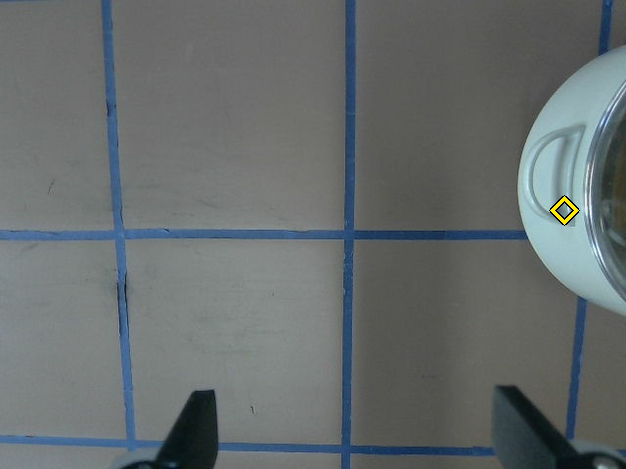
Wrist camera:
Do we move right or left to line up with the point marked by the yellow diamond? Right.
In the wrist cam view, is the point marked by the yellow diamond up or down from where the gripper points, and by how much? Up 5.8 cm.
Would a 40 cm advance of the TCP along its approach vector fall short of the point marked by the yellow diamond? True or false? False.
